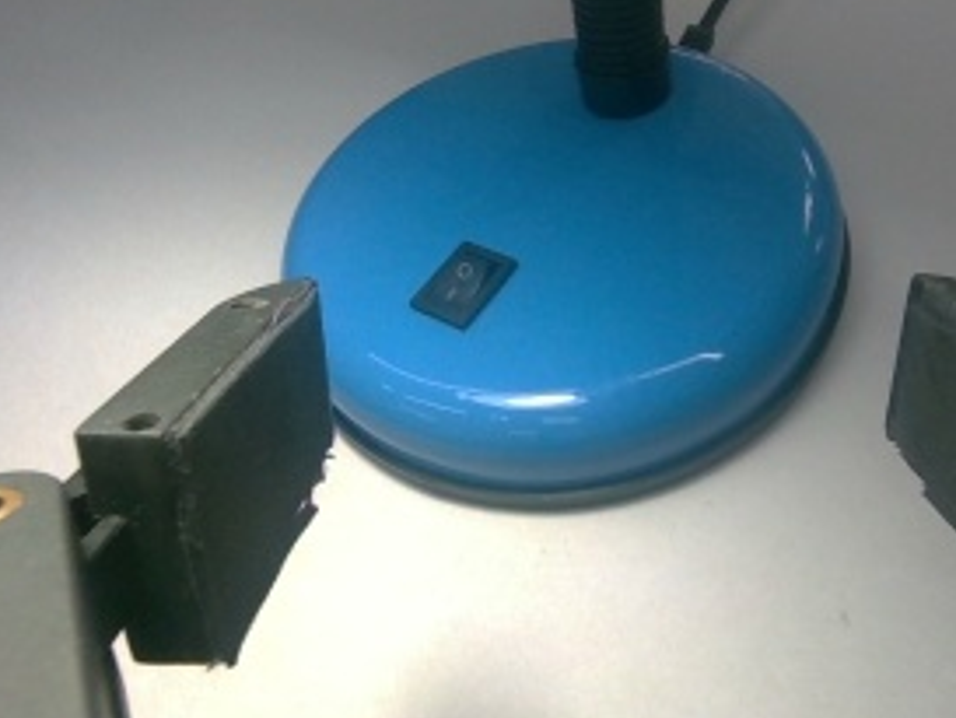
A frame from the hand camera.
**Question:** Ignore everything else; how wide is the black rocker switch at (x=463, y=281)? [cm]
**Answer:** approximately 2.1 centimetres

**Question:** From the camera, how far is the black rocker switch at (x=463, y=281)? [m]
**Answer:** approximately 0.168 metres

